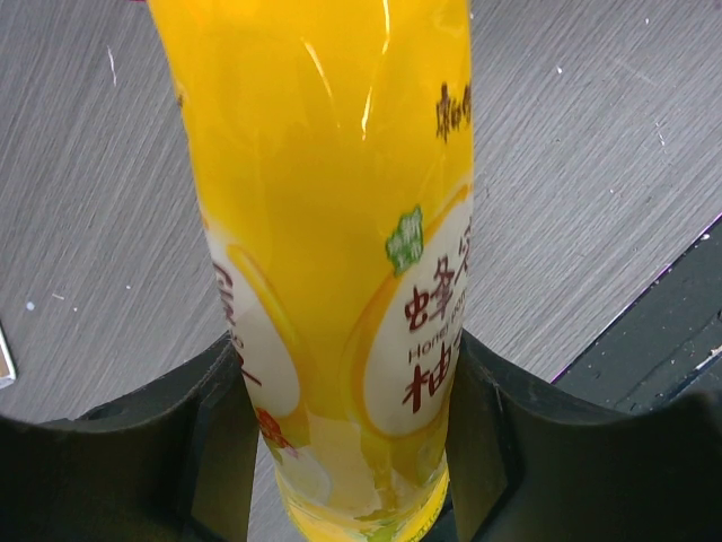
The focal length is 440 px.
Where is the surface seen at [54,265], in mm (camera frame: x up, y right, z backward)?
(6, -244, -348)

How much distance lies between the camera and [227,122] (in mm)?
60

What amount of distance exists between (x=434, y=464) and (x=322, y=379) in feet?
0.180

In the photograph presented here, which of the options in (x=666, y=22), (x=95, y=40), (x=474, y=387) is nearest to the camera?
(x=474, y=387)

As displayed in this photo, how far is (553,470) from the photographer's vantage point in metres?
0.058

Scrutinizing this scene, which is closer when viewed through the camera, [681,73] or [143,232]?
[681,73]

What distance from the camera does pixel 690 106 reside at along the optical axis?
0.247 meters

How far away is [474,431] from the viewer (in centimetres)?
9.6

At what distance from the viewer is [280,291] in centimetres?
7.4

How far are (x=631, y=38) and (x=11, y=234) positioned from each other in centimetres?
45.2

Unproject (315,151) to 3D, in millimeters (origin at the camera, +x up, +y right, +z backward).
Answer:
(17, -6, -61)

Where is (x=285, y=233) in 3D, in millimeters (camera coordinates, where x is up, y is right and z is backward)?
(6, -12, -67)

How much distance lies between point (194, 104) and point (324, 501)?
10.3 cm

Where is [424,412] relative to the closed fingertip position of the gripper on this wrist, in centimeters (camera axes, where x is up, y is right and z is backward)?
(-1.3, 1.7, 5.1)

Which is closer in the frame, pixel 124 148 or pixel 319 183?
pixel 319 183

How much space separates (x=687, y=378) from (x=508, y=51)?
9.19 inches

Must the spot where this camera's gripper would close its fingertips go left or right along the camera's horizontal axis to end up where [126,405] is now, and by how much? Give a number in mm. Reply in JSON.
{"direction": "left", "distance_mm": 38}

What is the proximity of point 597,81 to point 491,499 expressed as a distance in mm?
253

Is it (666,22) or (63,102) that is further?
(63,102)

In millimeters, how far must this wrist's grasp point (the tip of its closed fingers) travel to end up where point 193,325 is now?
228

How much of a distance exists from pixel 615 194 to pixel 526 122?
6.9 centimetres

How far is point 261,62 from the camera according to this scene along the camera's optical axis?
56mm

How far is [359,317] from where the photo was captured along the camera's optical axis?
0.248 ft

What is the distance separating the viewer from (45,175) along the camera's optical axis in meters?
0.331

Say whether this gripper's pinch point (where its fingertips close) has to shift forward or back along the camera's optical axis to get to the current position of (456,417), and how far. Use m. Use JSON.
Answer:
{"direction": "back", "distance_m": 0.037}

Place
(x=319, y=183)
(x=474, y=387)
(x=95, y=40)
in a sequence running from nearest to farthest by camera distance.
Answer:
(x=319, y=183) → (x=474, y=387) → (x=95, y=40)

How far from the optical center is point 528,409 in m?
0.072
